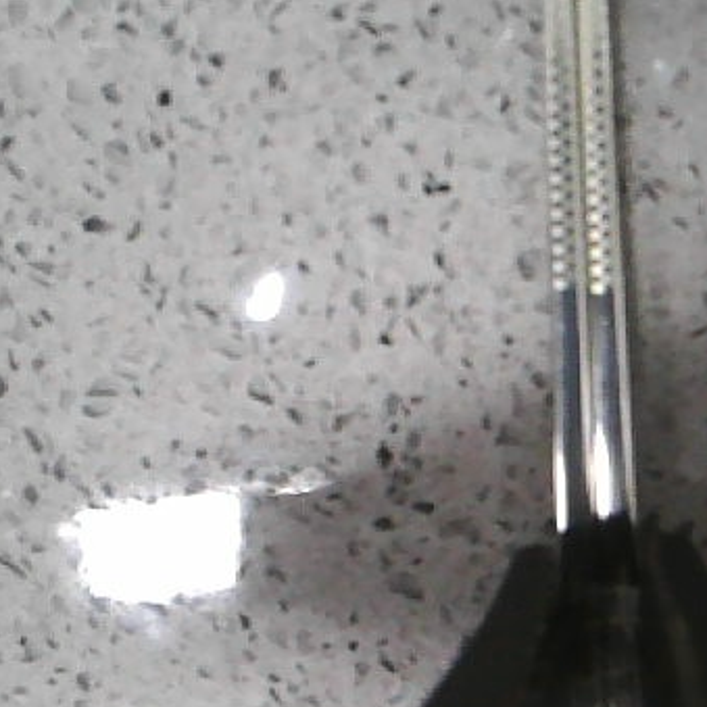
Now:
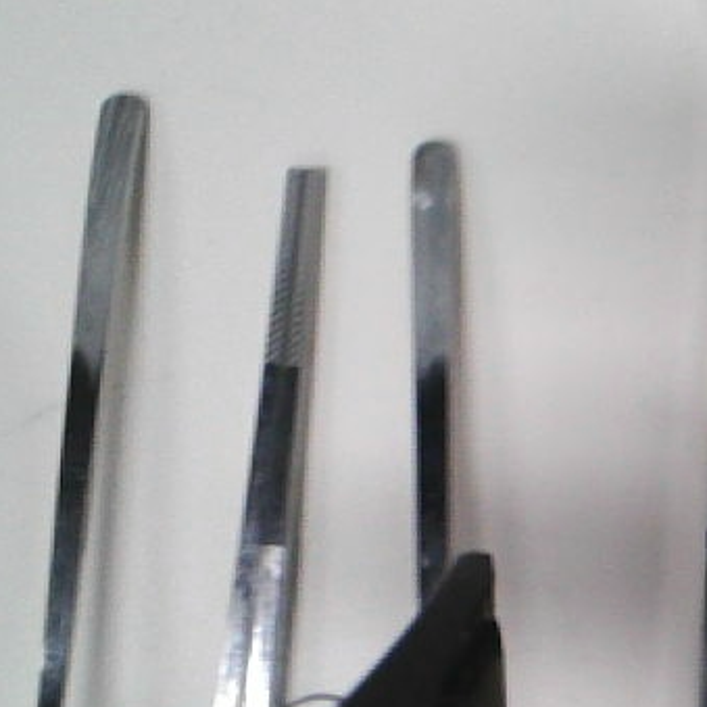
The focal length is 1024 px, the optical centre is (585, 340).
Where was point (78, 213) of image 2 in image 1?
out of view
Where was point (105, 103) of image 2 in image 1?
out of view
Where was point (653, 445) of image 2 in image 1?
out of view
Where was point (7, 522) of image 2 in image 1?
out of view
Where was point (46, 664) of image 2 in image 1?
out of view
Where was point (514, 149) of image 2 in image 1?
out of view
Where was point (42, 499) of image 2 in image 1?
out of view
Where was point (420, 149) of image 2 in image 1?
out of view
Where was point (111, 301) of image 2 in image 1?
out of view
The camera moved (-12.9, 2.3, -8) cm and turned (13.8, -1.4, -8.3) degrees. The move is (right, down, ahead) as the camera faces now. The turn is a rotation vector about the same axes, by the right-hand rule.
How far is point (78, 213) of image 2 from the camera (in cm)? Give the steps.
Match in image 1: out of view, so can't triangulate
Estimated depth: about 21.6 cm
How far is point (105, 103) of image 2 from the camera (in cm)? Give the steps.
Match in image 1: out of view, so can't triangulate
Estimated depth: about 21.7 cm
